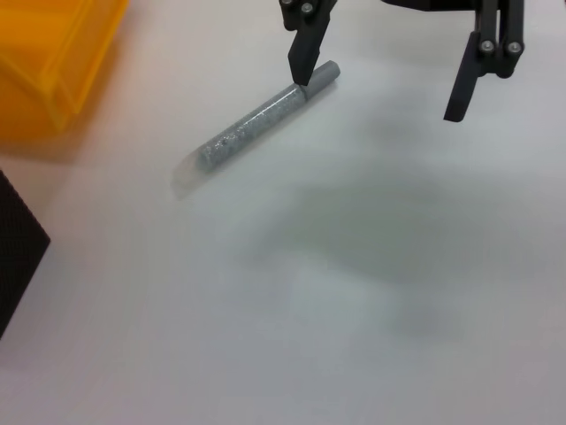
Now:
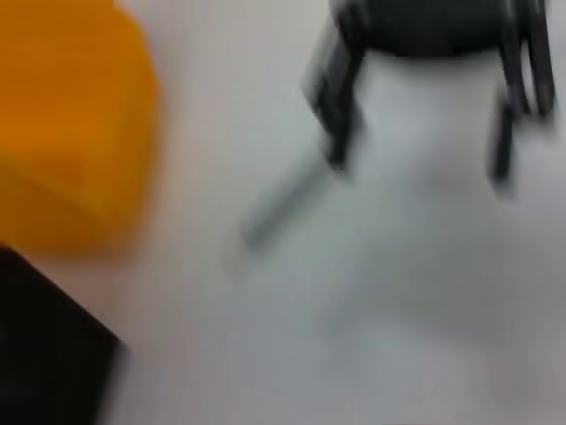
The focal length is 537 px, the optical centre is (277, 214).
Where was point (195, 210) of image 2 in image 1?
[141, 119]
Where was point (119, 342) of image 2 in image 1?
[44, 240]
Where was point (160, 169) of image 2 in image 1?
[105, 70]
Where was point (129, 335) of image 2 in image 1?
[54, 236]
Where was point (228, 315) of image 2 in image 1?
[166, 229]
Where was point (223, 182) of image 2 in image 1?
[174, 95]
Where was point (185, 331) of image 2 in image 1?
[117, 239]
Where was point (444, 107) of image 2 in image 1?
[406, 59]
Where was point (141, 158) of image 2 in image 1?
[89, 50]
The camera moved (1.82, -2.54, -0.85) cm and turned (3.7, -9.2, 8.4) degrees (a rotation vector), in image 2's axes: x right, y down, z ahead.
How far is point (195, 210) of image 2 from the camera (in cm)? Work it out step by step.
Match in image 1: (141, 119)
Lens distortion: small
Without the rotation = (141, 119) rotated by (-3.7, 9.2, -8.4) degrees = (221, 170)
Disparity in y = 170 − 210 = -40 px
Pixels from centre = 170 − 214 = -44 px
Depth = (focal length × move down − pixels from centre × move ahead) / disparity = (537 × (-2.54) − (-44) × (-0.85)) / (-40) = (-1363.98 − 37.4) / (-40) = -1401.38 / (-40) = 35.0 cm
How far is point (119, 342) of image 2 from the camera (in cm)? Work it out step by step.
Match in image 1: (44, 240)
Lens distortion: small
Without the rotation = (44, 240) rotated by (-3.7, 9.2, -8.4) degrees = (147, 299)
Disparity in y = 299 − 342 = -43 px
Pixels from centre = 299 − 214 = 85 px
Depth = (focal length × move down − pixels from centre × move ahead) / disparity = (537 × (-2.54) − 85 × (-0.85)) / (-43) = (-1363.98 − (-72.25)) / (-43) = -1291.73 / (-43) = 30.0 cm
